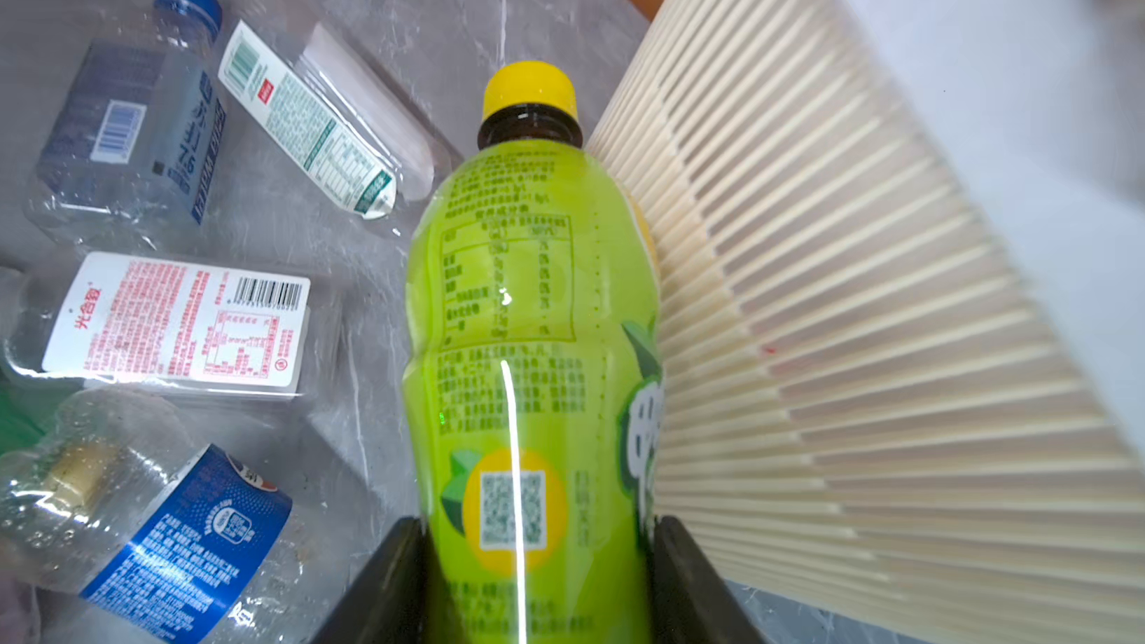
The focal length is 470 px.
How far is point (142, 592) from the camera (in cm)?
16.3
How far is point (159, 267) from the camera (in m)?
0.22
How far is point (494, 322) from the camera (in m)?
0.09
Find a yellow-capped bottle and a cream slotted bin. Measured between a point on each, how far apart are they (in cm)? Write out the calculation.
Yellow-capped bottle: at (533, 376), depth ≈ 8.0 cm
Cream slotted bin: at (898, 467), depth ≈ 9.9 cm
Gap across the image ≈ 8.0 cm
Depth gap = 9.9 - 8.0 = 1.9 cm
Distance = sqrt(gap across the image^2 + depth gap^2) = sqrt(8.0^2 + 1.9^2) = 8.2 cm
